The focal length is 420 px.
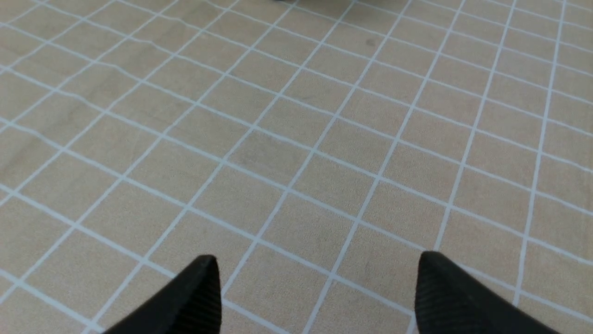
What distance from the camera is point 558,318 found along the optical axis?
0.228 meters

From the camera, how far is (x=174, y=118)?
0.979 ft

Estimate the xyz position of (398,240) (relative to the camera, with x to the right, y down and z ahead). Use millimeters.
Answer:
(56, 39, 251)

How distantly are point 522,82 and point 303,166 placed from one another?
0.210 meters

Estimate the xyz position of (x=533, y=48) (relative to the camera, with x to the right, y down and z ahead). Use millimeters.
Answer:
(208, -116, 386)

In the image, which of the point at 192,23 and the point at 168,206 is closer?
the point at 168,206

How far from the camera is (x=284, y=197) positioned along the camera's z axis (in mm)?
263

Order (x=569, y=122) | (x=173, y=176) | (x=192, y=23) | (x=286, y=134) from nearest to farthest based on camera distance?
(x=173, y=176), (x=286, y=134), (x=569, y=122), (x=192, y=23)

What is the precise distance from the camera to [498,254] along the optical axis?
0.821ft

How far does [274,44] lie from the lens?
362mm

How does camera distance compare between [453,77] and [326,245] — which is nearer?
[326,245]

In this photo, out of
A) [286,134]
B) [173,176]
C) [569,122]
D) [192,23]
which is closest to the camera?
[173,176]

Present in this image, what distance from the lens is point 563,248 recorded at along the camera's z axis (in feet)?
0.839

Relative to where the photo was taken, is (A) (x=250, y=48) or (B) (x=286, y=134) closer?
(B) (x=286, y=134)

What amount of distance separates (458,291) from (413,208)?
0.580 ft

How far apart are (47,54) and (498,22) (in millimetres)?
401

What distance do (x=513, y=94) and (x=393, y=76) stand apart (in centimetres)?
9.8

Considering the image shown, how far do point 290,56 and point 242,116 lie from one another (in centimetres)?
8.1

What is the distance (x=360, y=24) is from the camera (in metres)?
0.390

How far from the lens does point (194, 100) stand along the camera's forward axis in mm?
311

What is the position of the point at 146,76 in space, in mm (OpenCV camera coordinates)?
(-122, -75, 323)

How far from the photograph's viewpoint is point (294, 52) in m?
0.356

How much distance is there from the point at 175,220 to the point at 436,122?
0.653ft
